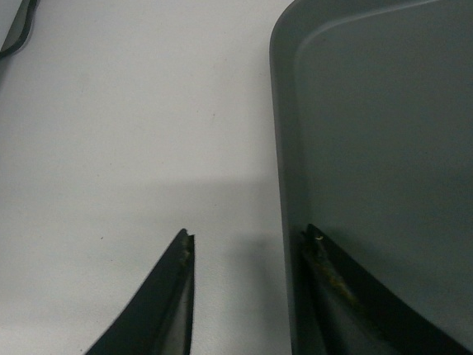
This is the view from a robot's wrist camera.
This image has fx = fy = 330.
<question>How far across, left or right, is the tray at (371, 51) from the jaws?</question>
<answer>Right: 5.4 centimeters</answer>
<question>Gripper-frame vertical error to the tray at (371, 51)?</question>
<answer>Up: 4.1 centimeters</answer>
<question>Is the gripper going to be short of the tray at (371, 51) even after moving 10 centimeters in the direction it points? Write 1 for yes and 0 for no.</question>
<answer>0</answer>
